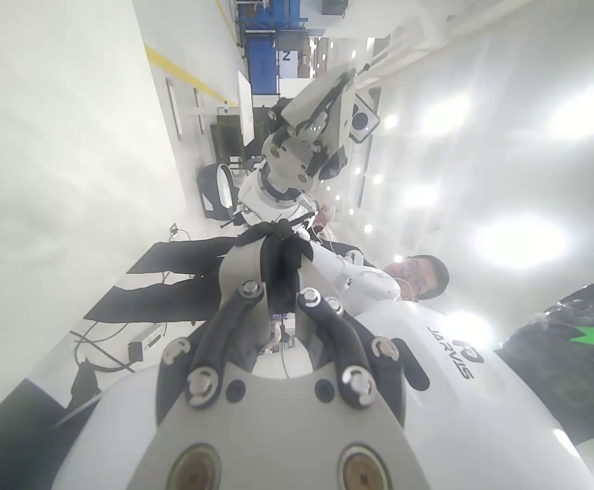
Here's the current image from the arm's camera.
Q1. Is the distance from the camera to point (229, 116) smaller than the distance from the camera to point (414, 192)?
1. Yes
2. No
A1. 1.

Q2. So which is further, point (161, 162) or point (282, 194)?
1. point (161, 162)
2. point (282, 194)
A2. 1.

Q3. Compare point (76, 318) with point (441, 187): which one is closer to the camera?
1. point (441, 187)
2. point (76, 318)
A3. 2.

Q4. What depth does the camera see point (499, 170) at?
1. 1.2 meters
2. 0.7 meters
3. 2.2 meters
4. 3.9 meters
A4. 4.

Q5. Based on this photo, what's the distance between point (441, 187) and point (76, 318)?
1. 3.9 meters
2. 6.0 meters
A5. 2.

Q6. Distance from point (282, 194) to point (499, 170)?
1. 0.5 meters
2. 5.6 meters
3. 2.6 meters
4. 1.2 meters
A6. 2.

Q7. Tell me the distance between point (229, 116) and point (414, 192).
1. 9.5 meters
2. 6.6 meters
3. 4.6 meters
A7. 3.

